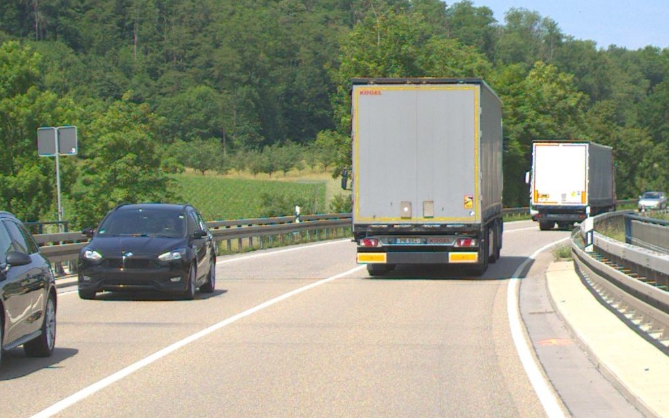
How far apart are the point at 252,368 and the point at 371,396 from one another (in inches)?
110

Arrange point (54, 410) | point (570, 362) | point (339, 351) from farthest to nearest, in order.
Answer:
1. point (339, 351)
2. point (570, 362)
3. point (54, 410)

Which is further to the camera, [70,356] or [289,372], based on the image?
[70,356]

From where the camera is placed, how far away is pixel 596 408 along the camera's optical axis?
56.3 feet

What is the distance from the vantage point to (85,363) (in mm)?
21303

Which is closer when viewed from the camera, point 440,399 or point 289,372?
point 440,399

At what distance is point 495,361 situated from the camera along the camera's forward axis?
867 inches

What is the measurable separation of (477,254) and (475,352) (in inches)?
784

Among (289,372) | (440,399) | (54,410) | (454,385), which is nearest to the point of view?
(54,410)

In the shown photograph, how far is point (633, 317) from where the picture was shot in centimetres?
2761

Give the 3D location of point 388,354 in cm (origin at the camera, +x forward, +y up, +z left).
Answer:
(2283, -147, -55)

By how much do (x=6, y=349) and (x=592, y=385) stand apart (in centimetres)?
509

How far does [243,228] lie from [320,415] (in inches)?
1784

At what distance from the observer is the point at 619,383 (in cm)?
1925

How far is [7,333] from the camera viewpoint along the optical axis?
64.6 feet

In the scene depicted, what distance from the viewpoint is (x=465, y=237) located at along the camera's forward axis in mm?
43372

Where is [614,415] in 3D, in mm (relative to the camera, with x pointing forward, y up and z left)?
(16635, -1513, -2071)

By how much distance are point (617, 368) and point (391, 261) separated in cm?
2261

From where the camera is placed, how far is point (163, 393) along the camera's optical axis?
1812cm

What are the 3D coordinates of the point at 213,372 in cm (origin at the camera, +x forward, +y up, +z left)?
(2042, -147, 110)

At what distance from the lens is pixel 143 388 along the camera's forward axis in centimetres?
1879

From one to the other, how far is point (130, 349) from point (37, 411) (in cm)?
680
